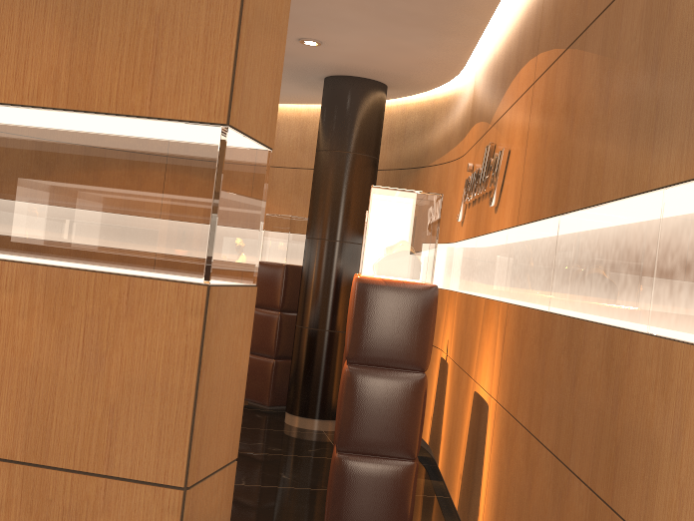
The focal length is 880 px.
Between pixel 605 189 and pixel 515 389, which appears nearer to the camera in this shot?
pixel 605 189

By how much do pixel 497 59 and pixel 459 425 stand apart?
253 cm

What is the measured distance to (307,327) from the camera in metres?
8.30

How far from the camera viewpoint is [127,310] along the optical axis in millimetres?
2275

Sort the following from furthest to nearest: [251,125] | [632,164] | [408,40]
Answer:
[408,40]
[632,164]
[251,125]

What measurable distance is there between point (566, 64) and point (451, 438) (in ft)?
10.4

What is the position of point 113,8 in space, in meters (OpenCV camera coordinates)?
(-0.60, -0.65, 2.31)

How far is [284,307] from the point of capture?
9067mm

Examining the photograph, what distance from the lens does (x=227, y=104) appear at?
2.24m

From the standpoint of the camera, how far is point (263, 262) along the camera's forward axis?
9.26 meters

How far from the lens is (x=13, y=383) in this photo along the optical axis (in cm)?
233

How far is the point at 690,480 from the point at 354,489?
3038mm

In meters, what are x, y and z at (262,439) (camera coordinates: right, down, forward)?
(-0.71, 1.52, 7.54)

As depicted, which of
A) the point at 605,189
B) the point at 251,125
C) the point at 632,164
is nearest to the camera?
the point at 251,125

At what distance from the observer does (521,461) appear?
3.77 m

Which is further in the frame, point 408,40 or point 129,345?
point 408,40

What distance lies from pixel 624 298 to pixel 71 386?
159 centimetres

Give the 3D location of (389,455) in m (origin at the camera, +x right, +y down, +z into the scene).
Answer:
(0.23, 1.07, 4.84)

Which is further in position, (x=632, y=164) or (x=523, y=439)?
(x=523, y=439)

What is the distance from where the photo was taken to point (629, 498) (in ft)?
7.73

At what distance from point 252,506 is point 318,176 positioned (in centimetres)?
371

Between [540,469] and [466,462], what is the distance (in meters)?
1.98

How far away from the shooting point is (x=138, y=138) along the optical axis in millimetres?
2289
